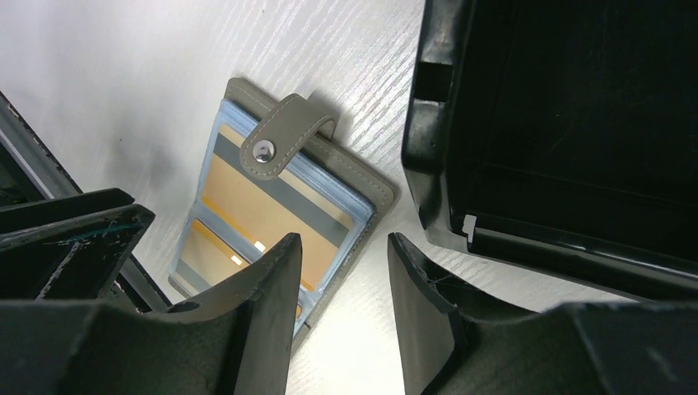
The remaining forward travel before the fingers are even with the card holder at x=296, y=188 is 1.4 inches.
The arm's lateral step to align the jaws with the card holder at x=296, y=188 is 0.9 inches left.
